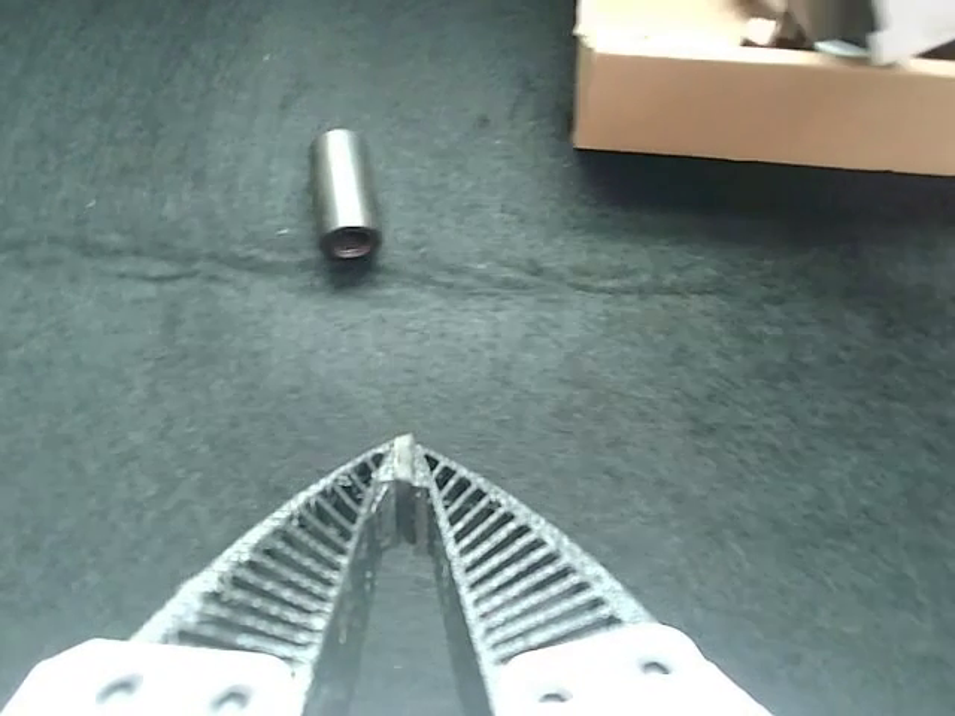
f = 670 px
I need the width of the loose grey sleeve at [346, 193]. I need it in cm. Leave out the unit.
1.6
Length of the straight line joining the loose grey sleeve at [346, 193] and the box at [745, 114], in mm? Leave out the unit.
110
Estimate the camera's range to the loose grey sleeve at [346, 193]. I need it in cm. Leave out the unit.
18.1
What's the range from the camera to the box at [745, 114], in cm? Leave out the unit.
18.4
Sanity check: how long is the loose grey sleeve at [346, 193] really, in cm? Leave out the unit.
3.7
